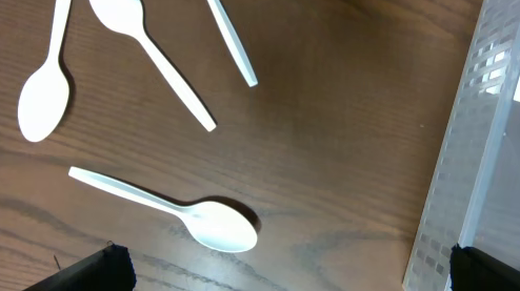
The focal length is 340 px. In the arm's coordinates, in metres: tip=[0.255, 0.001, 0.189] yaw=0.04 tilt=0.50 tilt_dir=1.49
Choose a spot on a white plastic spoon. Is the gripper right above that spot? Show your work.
White plastic spoon: at (45, 92)
Spot straight below the gripper: (270, 191)
Error right in the image ≈ -0.187 m
Error up in the image ≈ 0.081 m
Image right, in the arm's axes = (cos(yaw), sin(yaw)) = (cos(0.04), sin(0.04)) = (0.999, 0.040)
Image up, in the arm's axes = (-sin(yaw), cos(yaw)) = (-0.040, 0.999)
Move = error right × image right + error up × image up = -0.187 × (0.999, 0.040) + 0.081 × (-0.040, 0.999) = (-0.190, 0.073) m
Target = tip + move = (0.255, 0.001) + (-0.190, 0.073) = (0.065, 0.074) m
Distance to move = √((-0.190)² + 0.073²) = 0.204 m
Lined up (within 0.02 m)? 0.204 ≥ 0.02, so no
